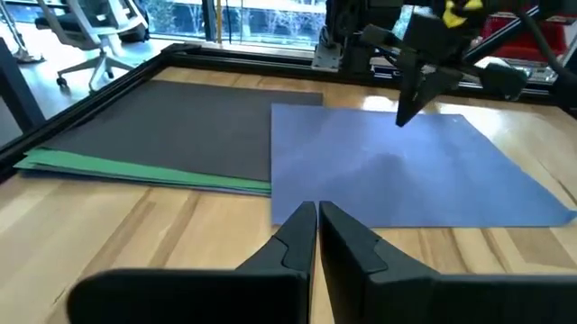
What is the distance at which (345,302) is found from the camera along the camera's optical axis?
0.237 ft

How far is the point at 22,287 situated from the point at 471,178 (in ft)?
1.41

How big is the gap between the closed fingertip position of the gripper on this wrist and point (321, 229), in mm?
18

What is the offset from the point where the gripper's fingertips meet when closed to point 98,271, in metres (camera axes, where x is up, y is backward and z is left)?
(-0.062, -0.111, 0.157)

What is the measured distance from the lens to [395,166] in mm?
349

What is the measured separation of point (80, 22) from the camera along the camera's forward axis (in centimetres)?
189.8

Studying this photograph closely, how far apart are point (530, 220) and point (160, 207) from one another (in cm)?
36.5

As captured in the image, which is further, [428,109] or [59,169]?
[428,109]

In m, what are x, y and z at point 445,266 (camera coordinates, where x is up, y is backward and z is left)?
(-0.085, -0.241, -0.129)

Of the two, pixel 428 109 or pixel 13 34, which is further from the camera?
pixel 13 34

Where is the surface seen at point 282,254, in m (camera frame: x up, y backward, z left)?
(-0.020, -0.065, 0.002)

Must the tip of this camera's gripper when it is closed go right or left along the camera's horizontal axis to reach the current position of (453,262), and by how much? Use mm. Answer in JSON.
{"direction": "right", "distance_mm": 127}

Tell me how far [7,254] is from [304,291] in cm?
30.1

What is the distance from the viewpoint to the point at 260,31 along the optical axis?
3.17 m

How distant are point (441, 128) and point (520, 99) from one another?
0.21 m

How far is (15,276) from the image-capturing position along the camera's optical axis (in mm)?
213

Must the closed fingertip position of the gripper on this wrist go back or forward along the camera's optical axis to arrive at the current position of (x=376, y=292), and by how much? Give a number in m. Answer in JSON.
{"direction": "back", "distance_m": 0.055}

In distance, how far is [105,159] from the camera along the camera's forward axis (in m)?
0.32

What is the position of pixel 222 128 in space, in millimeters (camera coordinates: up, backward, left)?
(49, -392, 93)

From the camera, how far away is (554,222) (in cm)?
28.7

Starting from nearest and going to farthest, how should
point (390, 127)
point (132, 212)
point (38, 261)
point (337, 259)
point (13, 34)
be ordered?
point (337, 259)
point (38, 261)
point (132, 212)
point (390, 127)
point (13, 34)

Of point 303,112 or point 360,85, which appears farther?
point 360,85

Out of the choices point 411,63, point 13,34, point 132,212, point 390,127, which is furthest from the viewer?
point 13,34

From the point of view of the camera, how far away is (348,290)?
0.07 m

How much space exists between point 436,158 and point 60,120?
470 millimetres

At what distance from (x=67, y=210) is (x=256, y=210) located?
175 millimetres

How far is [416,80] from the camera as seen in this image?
1.125 ft
